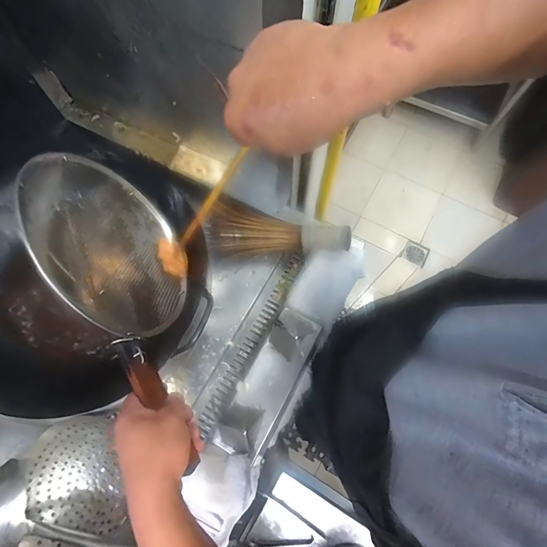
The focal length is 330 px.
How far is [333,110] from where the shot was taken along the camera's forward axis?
0.22 m

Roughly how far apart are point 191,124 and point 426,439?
0.64 m

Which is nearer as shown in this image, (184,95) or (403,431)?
(403,431)

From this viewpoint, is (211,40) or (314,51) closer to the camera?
(314,51)

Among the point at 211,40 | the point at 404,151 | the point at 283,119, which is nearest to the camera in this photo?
the point at 283,119

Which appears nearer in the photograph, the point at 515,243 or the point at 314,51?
the point at 314,51

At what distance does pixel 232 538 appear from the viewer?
723 mm

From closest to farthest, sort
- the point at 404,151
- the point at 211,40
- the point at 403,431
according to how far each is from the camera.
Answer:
1. the point at 403,431
2. the point at 211,40
3. the point at 404,151

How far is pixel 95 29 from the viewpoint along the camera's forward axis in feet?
1.68

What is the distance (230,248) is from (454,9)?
519 millimetres

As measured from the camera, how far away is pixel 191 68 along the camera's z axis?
50.1cm

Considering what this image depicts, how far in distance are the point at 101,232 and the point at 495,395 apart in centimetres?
53.0

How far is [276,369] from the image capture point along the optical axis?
1.895 feet

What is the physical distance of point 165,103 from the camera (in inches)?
24.51

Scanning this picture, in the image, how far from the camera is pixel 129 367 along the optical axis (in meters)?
0.39

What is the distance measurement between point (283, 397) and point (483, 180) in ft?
5.28

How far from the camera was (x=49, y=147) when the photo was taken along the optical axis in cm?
61.4

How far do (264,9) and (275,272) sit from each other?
461 mm

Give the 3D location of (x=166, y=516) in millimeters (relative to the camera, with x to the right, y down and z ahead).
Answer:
(-91, 206, 280)

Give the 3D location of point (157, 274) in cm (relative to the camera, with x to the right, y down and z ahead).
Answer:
(-19.8, 0.2, 56.3)

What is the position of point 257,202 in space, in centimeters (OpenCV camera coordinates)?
(-3.3, -14.9, 70.0)

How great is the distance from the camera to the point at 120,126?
747mm

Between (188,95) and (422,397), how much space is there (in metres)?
0.57
